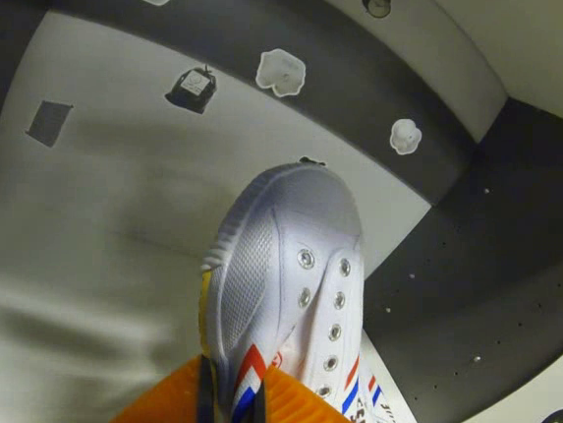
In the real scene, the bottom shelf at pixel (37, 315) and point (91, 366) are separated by 53 mm, point to point.
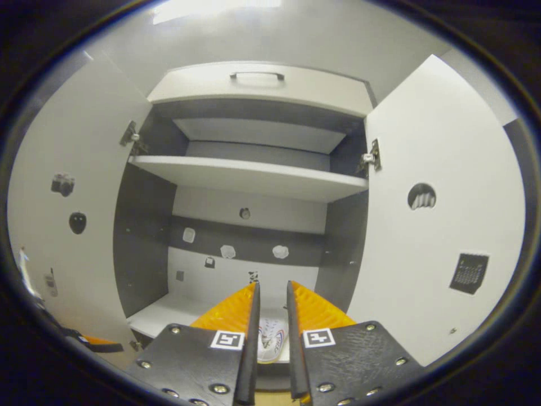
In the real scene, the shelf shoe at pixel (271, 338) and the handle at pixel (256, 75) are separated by 707 mm, point to point.
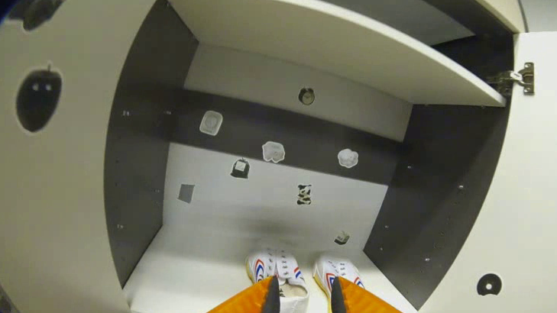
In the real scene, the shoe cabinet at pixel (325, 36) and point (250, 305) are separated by 339 mm, point to point.
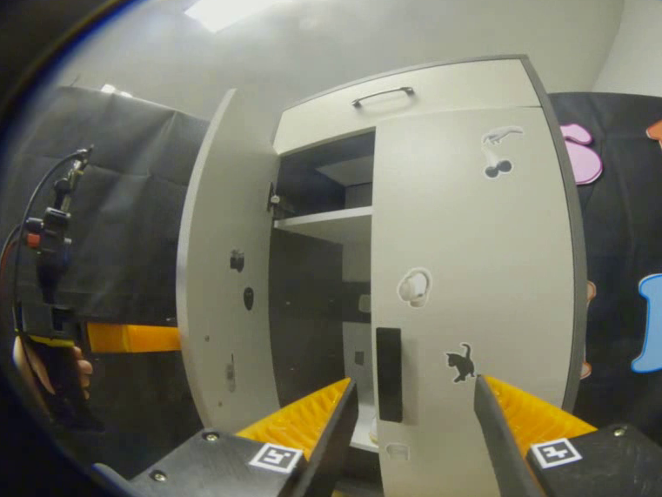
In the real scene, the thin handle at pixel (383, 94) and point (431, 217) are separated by 292 mm, point to point.
